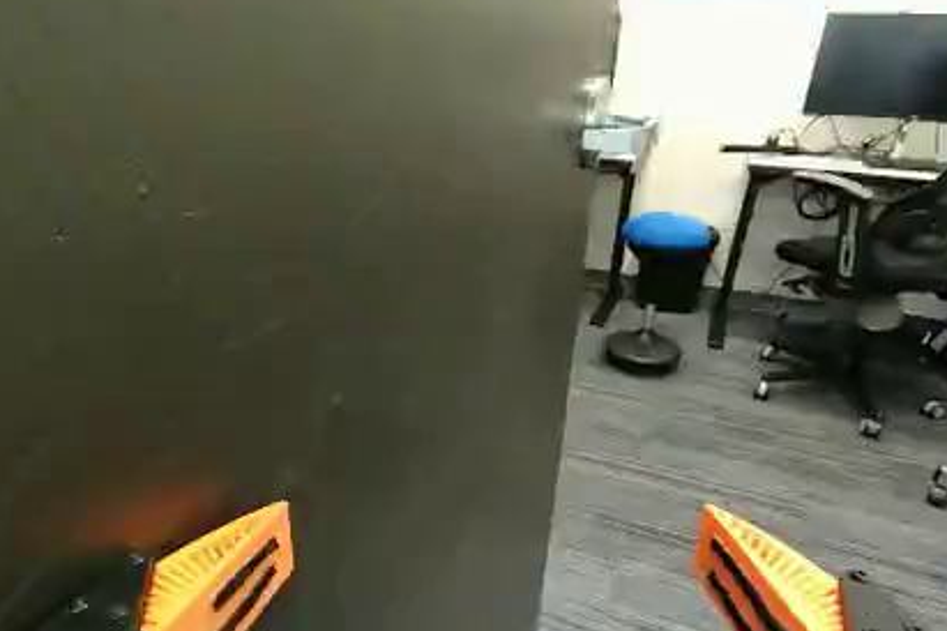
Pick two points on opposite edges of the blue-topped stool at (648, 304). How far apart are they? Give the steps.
Actual size ≈ 61.3 cm
Endpoints: (628, 372), (676, 215)
Size in pixels = √((676 - 628)² + (372 - 215)²) = 164 px
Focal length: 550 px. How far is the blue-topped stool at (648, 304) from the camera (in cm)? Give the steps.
Distance from the camera = focal length × actual size / size in pixels = 550 × 61.3 / 164 = 205.6 cm
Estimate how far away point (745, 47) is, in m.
2.438
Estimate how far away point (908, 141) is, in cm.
231.9
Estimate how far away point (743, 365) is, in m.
2.347
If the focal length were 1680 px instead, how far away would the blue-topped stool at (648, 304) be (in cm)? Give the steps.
Distance from the camera = focal length × actual size / size in pixels = 1680 × 61.3 / 164 = 628.0 cm
